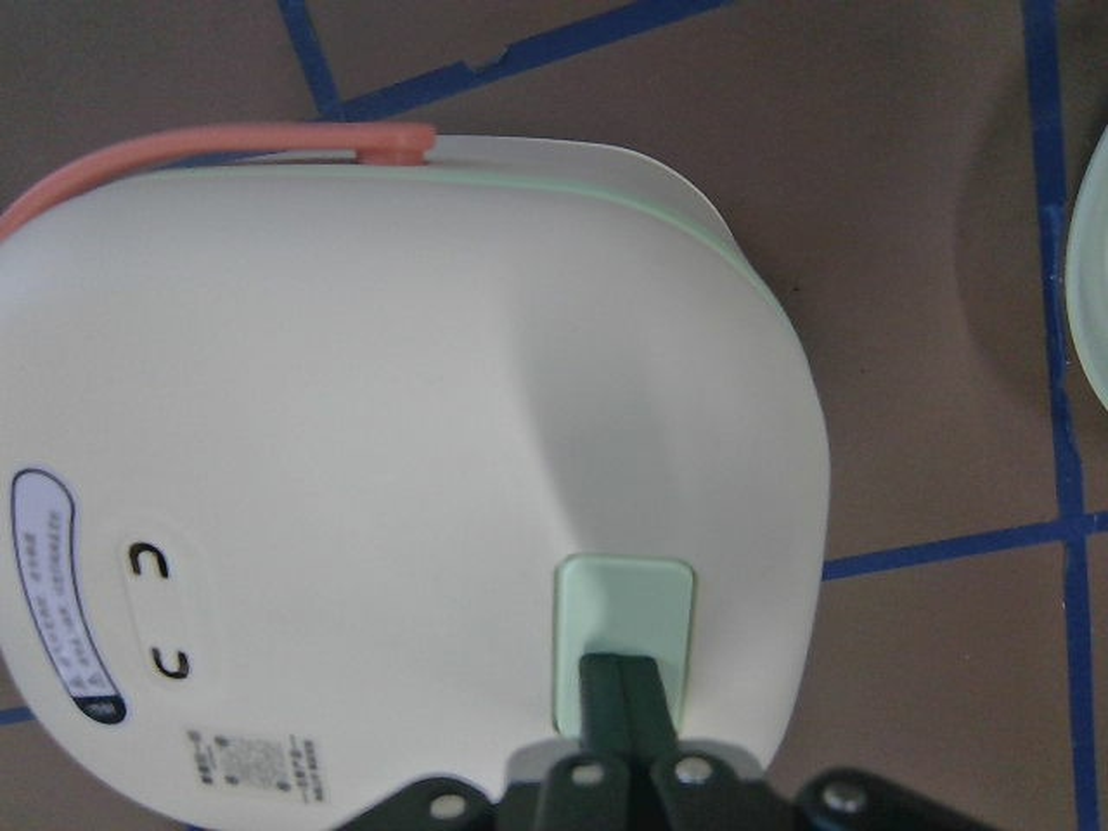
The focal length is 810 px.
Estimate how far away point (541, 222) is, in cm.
13.9
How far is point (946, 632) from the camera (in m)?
0.359
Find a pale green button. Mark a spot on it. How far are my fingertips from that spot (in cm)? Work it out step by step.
Where the fingertips would meet: pixel (616, 705), depth: about 16.0 cm
Pale green button: pixel (617, 605), depth: about 14.9 cm
Forward = object depth - fingertip depth = 14.9 - 16.0 = -1.1 cm
Right of the fingertips: about -0.1 cm
Down from the fingertips: about -2.3 cm
Total distance = sqrt(forward^2 + right^2 + down^2) = sqrt((-1.1)^2 + (-0.1)^2 + (-2.3)^2) = 2.6 cm
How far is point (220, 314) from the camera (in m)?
0.140
